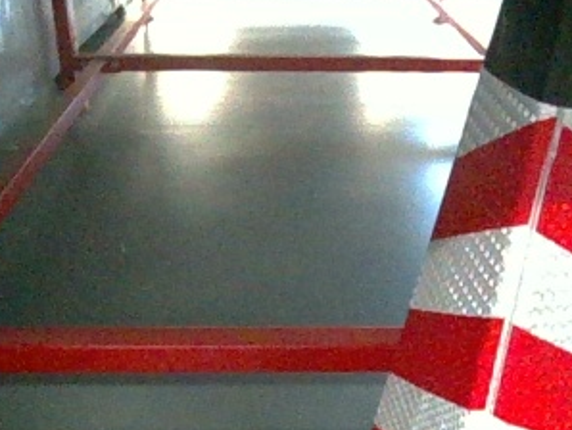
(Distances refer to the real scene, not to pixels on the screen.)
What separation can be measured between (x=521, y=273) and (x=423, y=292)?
0.124 meters

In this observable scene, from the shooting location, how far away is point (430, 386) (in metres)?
0.576

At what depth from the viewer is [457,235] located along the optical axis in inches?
21.62

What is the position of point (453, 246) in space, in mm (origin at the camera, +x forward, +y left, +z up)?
(555, -120, -23)

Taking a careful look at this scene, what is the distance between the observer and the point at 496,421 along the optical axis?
0.509 metres

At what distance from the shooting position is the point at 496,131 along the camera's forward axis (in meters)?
0.508

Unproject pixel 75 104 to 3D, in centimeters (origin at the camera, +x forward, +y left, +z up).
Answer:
(176.7, 46.5, 24.1)

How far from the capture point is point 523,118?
0.479 meters

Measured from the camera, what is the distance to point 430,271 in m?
0.588

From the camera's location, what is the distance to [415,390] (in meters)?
0.603

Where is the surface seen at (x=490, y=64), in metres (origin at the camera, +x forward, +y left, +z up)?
(0.519, -0.133, 0.097)

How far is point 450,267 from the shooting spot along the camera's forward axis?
55.6 cm

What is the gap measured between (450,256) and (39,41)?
167.6cm

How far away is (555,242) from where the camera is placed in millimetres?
476
